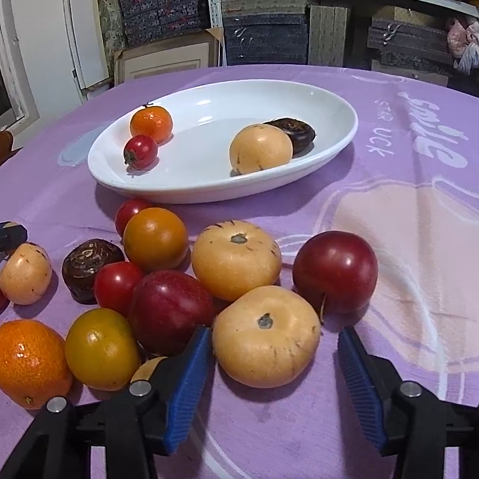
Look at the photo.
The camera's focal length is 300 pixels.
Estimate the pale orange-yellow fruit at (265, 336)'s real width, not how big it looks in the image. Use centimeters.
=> About 4.3 centimeters.
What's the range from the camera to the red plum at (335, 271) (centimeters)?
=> About 12.2 centimeters.
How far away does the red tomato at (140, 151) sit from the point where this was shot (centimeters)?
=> About 22.3 centimeters.
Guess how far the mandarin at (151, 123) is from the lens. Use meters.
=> About 0.252 meters.
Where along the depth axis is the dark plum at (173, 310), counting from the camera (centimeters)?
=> About 11.2 centimeters.
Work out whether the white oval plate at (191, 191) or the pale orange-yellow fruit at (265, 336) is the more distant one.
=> The white oval plate.
